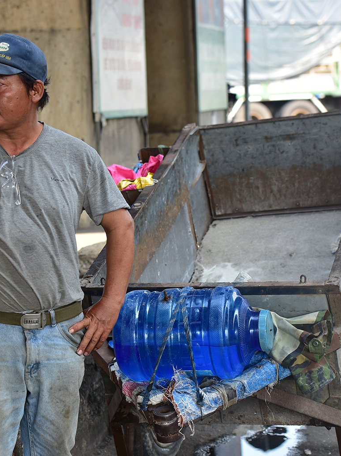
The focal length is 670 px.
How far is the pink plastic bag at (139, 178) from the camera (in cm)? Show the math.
Edges: (107, 169), (163, 156)
Real size ≈ 37.4 cm
Size in pixels = sqrt((163 - 107)^2 + (169 - 156)^2) = 57 px
Depth = focal length * real size / size in pixels = 670 * 37.4 / 57 = 439.6 cm
